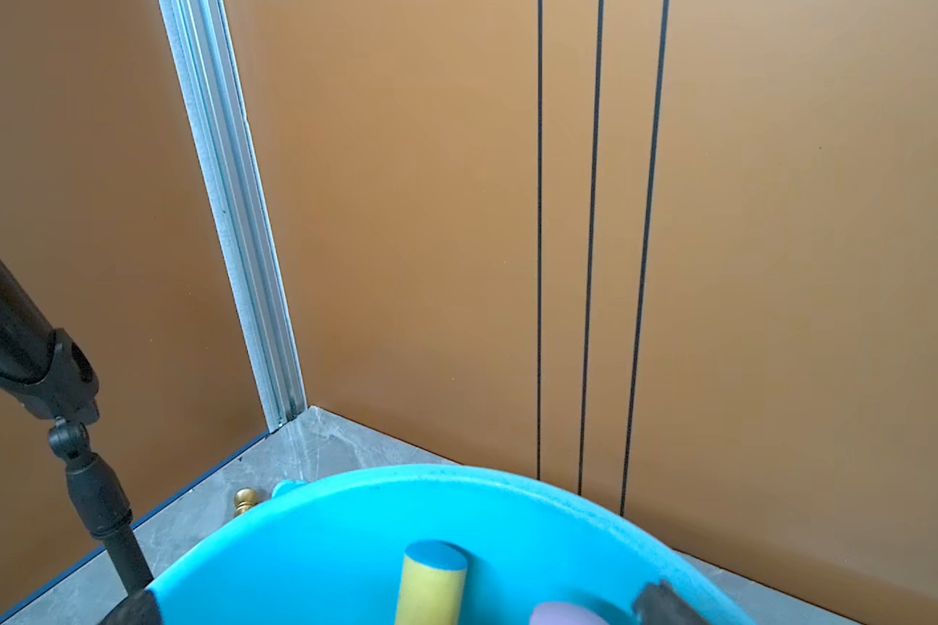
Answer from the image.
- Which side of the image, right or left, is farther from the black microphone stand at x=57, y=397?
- Right
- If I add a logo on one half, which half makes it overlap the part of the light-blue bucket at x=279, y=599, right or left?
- Left
